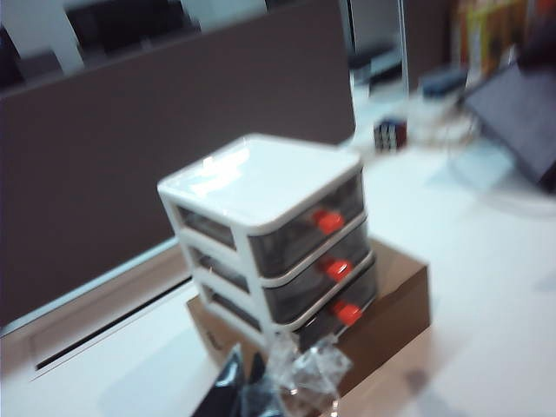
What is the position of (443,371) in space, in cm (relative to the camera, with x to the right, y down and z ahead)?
(17.1, 17.5, 42.8)

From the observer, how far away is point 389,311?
1.421ft

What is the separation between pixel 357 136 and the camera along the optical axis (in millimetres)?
1067

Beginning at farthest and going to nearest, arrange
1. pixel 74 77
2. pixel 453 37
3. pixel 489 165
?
1. pixel 453 37
2. pixel 489 165
3. pixel 74 77

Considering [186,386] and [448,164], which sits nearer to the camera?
[186,386]

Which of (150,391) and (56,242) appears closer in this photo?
(150,391)

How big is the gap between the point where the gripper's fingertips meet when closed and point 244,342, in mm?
325

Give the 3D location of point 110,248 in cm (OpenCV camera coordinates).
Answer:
(-31.3, 6.9, 70.9)

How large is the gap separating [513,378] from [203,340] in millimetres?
350

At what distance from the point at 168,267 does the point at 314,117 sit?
0.452m

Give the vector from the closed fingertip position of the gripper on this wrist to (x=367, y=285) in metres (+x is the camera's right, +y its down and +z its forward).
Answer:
(0.092, 0.038, 0.303)

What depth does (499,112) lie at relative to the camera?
0.700 metres

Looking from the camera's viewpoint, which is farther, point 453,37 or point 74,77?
point 453,37

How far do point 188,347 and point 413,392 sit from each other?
0.973 feet

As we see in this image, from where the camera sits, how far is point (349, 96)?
938 millimetres

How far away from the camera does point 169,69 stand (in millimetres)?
670

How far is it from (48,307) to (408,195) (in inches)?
26.89

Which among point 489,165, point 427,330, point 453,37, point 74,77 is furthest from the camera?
point 453,37

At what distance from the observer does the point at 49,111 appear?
0.588m

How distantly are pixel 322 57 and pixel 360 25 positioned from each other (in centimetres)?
52.6

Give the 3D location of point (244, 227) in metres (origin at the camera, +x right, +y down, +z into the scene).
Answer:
(-0.031, 0.013, 0.296)

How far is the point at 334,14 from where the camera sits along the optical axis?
0.837 metres

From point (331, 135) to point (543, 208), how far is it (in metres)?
0.467

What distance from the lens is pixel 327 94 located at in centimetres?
89.4

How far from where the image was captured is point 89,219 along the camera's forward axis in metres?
0.672

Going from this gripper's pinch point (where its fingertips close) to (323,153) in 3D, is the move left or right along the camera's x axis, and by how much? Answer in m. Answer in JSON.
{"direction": "right", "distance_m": 0.045}

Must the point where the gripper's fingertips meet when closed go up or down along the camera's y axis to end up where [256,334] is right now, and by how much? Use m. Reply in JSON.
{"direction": "down", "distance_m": 0.086}
